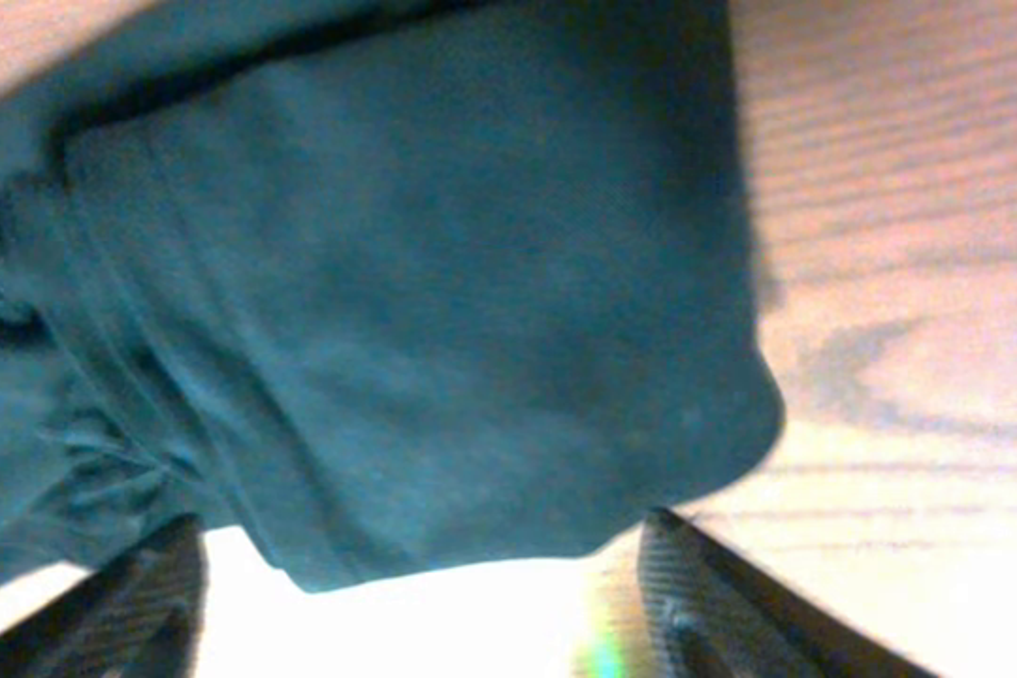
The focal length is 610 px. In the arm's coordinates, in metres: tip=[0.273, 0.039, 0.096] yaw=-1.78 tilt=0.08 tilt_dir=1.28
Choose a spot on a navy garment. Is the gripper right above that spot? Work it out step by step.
Navy garment: at (347, 274)
Where the gripper would land: (446, 336)
Offset right in the image ≈ -0.027 m
Offset up in the image ≈ 0.019 m
Image right, in the arm's axes = (cos(yaw), sin(yaw)) = (cos(-1.78), sin(-1.78)) = (-0.208, -0.978)
Image up, in the arm's axes = (-sin(yaw), cos(yaw)) = (0.978, -0.208)
Move = offset right · image right + offset up · image up = -0.027 · (-0.208, -0.978) + 0.019 · (0.978, -0.208) = (0.024, 0.022) m
Goal = tip + move = (0.273, 0.039) + (0.024, 0.022) = (0.297, 0.061) m
Length of the move = √(0.024² + 0.022²) = 0.033 m
Lined up (within 0.02 m)? 0.033 ≥ 0.02, so no
